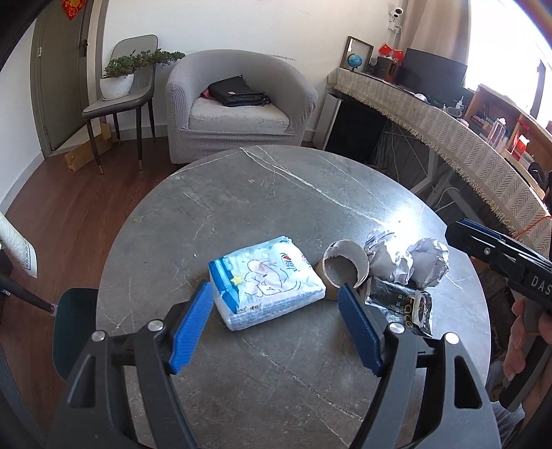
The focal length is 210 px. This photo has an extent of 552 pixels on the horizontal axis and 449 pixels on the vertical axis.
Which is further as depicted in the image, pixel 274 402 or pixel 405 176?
pixel 405 176

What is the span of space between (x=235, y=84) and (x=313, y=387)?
1358mm

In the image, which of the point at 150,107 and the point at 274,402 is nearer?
the point at 274,402

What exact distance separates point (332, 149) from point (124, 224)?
1.56 m

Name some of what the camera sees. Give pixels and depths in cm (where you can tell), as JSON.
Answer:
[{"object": "round marble table", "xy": [276, 192], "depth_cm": 24.6}, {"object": "torn paper cup", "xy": [345, 270], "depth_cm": 18.7}, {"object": "dark green bin", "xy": [74, 328]}, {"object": "tissue pack", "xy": [267, 282], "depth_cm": 13.9}]

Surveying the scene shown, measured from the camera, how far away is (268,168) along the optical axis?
27.9cm

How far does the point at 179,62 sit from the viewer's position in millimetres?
745

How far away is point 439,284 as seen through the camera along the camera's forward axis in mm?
195

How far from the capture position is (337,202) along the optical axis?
0.846 feet

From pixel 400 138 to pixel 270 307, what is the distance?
1.65 meters

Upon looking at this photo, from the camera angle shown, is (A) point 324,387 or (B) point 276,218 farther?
(B) point 276,218

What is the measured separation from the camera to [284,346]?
13.2 cm

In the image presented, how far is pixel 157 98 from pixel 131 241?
1.47m

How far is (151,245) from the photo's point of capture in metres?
0.16

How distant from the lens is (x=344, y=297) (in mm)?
103

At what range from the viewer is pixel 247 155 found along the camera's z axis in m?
0.29

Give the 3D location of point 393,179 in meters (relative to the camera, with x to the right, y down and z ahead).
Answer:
(0.895, -0.375, 1.390)

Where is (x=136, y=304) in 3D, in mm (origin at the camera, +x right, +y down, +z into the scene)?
(-103, 57, 126)
